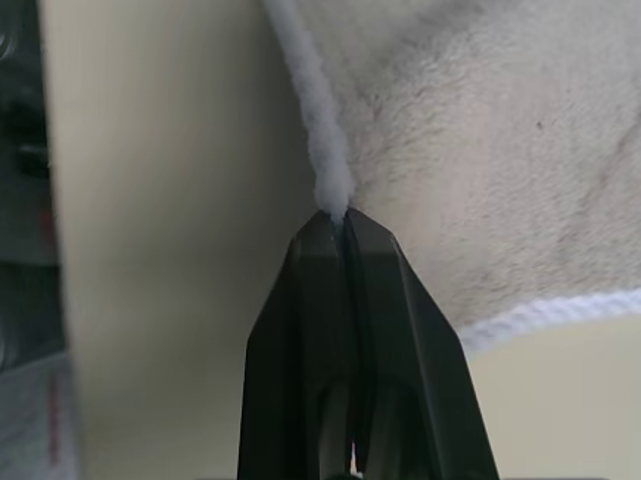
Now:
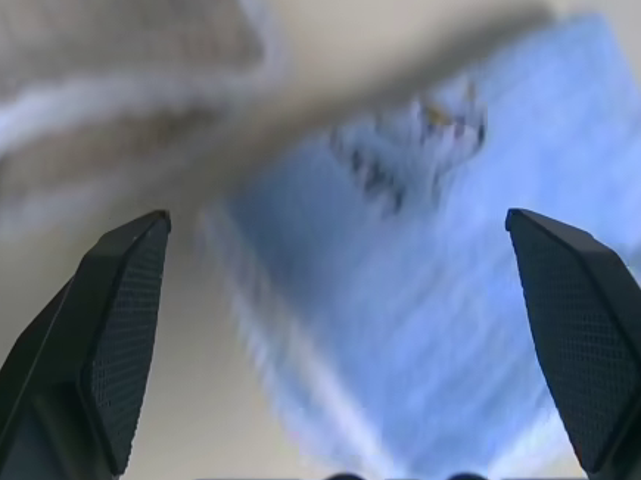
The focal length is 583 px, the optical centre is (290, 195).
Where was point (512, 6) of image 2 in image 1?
out of view
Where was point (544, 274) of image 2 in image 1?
on the gripper
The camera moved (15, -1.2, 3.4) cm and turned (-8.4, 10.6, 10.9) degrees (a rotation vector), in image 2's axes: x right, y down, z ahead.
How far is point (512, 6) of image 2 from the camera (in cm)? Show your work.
Match in image 1: out of view, so can't triangulate
Estimated depth ≈ 20.6 cm
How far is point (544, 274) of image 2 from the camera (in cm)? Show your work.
Match in image 1: it moves with the camera, so can't triangulate
Estimated depth ≈ 11.0 cm
